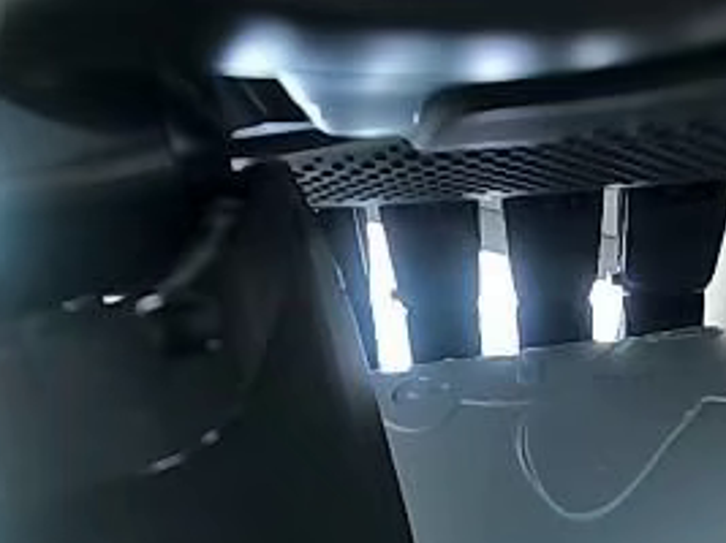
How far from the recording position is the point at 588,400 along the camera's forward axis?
0.335 feet

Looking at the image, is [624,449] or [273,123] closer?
[273,123]

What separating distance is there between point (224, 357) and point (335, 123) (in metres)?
0.02

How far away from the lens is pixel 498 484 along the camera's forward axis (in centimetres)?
9.4

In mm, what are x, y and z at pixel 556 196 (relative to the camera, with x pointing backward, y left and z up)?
(-121, -28, 11)

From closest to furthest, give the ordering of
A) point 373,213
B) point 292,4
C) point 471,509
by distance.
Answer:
1. point 292,4
2. point 471,509
3. point 373,213

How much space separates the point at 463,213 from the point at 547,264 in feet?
0.05

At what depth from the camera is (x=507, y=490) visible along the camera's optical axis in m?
0.09

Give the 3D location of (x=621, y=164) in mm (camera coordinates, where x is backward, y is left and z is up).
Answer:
(-86, -27, 11)

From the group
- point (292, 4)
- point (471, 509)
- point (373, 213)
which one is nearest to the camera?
point (292, 4)

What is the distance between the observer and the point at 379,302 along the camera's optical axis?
0.14 meters

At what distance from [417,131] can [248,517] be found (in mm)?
32

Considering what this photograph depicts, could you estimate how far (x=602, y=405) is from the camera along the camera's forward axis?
101 mm

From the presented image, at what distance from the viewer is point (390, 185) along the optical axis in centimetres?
10.1

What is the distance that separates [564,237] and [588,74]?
73mm

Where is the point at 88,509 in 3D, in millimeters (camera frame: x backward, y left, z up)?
(-61, 21, -18)

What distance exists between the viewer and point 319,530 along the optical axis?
6.5cm

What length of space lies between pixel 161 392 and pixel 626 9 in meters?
0.04

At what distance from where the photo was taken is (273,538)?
6.3cm

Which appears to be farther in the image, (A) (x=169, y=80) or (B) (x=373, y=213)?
(B) (x=373, y=213)

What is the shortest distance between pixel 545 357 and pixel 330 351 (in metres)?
0.05

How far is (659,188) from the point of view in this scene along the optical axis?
0.11 m

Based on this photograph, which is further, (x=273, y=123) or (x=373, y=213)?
(x=373, y=213)
